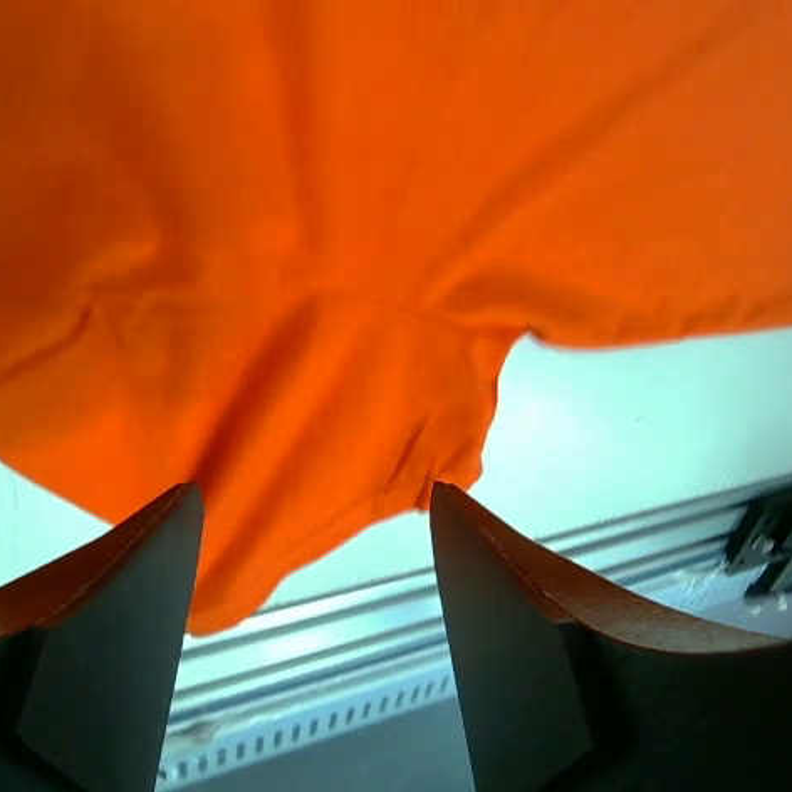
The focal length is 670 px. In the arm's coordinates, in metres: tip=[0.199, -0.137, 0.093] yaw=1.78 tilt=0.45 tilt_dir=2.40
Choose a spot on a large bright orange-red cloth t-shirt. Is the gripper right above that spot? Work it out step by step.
Large bright orange-red cloth t-shirt: at (234, 244)
Spot straight below the gripper: (213, 321)
Error right in the picture: about 0.009 m
Error up in the picture: about 0.025 m
Picture right, in the arm's axes = (cos(yaw), sin(yaw)) = (cos(1.78), sin(1.78)) = (-0.208, 0.978)
Picture up, in the arm's axes = (-sin(yaw), cos(yaw)) = (-0.978, -0.208)
Move = error right * picture right + error up * picture up = 0.009 * (-0.208, 0.978) + 0.025 * (-0.978, -0.208) = (-0.026, 0.004) m
New position = tip + move = (0.199, -0.137) + (-0.026, 0.004) = (0.173, -0.133) m
Distance to move = sqrt((-0.026)^2 + 0.004^2) = 0.026 m
Lined up (within 0.02 m)? 0.026 >= 0.02, so no
